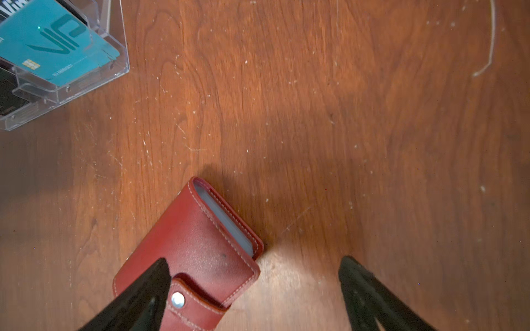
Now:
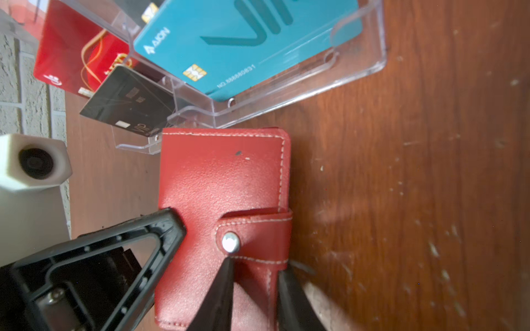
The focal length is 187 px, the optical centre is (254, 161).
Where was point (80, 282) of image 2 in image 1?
out of view
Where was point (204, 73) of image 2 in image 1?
[39, 65]
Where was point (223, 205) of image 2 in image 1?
moved
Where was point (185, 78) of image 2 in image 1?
[25, 67]
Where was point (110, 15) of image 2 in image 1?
out of view
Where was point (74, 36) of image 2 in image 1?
out of view
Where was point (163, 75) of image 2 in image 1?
[12, 66]
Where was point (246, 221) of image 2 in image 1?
moved
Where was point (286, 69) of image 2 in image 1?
[94, 69]
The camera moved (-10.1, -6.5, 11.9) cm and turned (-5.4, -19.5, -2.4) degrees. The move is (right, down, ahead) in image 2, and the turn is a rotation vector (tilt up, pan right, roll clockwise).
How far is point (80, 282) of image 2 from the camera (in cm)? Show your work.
Match in image 1: out of view, so can't triangulate
Depth ≈ 10.1 cm
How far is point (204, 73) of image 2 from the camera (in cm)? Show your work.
Match in image 1: (39, 65)
Lens distortion: small, but non-square pixels can throw off triangulation
Depth ≈ 9.9 cm
